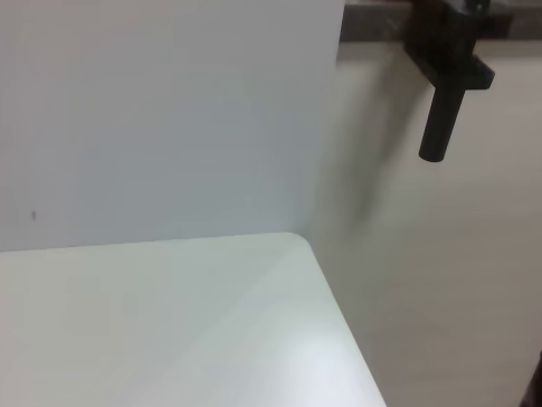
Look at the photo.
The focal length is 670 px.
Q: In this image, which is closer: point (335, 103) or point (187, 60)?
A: point (187, 60)
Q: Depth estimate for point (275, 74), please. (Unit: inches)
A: 27.0
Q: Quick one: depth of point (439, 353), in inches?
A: 45.1
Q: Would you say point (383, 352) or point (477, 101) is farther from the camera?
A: point (383, 352)
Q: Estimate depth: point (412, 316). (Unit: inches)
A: 42.2
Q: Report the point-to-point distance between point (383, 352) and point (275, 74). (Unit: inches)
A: 23.2
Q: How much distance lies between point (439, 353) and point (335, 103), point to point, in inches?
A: 21.4
